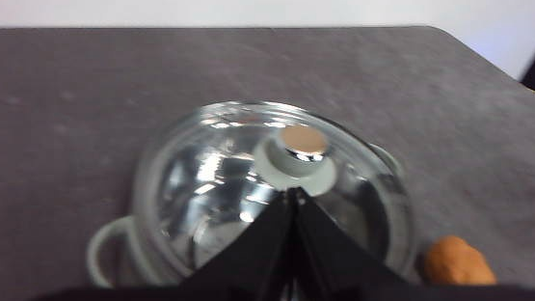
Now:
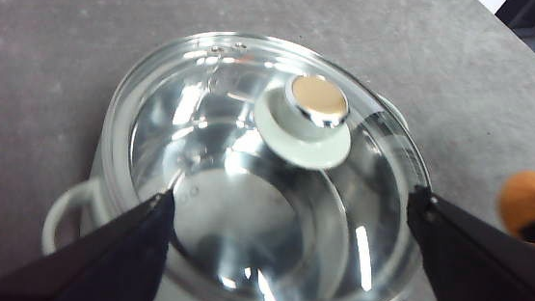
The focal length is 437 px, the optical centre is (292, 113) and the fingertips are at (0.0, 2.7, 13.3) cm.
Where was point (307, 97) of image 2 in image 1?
[294, 141]
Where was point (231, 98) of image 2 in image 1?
[243, 159]
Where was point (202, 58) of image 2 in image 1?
[216, 125]
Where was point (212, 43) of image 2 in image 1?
[224, 112]
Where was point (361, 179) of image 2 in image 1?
[351, 203]
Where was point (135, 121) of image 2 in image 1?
[163, 178]
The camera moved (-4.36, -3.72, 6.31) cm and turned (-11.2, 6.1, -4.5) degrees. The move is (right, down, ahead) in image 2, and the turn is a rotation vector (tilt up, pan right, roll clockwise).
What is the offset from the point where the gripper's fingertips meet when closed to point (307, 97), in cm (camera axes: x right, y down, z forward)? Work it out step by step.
Match in image 1: (294, 141)
Lens distortion: small
With the camera's turn undone = (294, 141) rotated by (11.2, -6.1, 4.5) degrees = (248, 53)
Shift in x = 248 - 307 = -59 px
Pixels from centre = 248 - 292 = -44 px
Depth = (focal length * move right - pixels from centre * move ahead) / shift = (437 * (-4.36) - (-44) * 6.31) / (-59) = (-1905.32 - (-277.64)) / (-59) = -1627.68 / (-59) = 27.6 cm
Right of the camera = (x - centre x) * depth / focal length = (307 - 292) * 27.6 / 437 = 0.9 cm
Down from the camera = (y - centre y) * depth / focal length = (97 - 113) * 27.6 / 437 = -1.0 cm
From the fingertips = (right, down, depth) - fingertips = (0.9, -1.0, 27.6) - (0.0, 2.7, 13.3) = (0.9, -3.7, 14.3) cm
Between the fingers? no
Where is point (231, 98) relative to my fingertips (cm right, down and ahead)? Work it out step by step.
Match in image 1: (243, 159)
Lens distortion: small
With the camera's turn undone = (243, 159) rotated by (11.2, -6.1, 4.5) degrees = (195, 67)
Shift in x = 195 - 231 = -36 px
Pixels from centre = 195 - 292 = -97 px
Depth = (focal length * move right - pixels from centre * move ahead) / shift = (437 * (-4.36) - (-97) * 6.31) / (-36) = (-1905.32 - (-612.07)) / (-36) = -1293.25 / (-36) = 35.9 cm
Right of the camera = (x - centre x) * depth / focal length = (231 - 292) * 35.9 / 437 = -5.0 cm
Down from the camera = (y - centre y) * depth / focal length = (98 - 113) * 35.9 / 437 = -1.2 cm
From the fingertips = (right, down, depth) - fingertips = (-5.0, -1.2, 35.9) - (0.0, 2.7, 13.3) = (-5.0, -3.9, 22.6) cm
Between the fingers? no
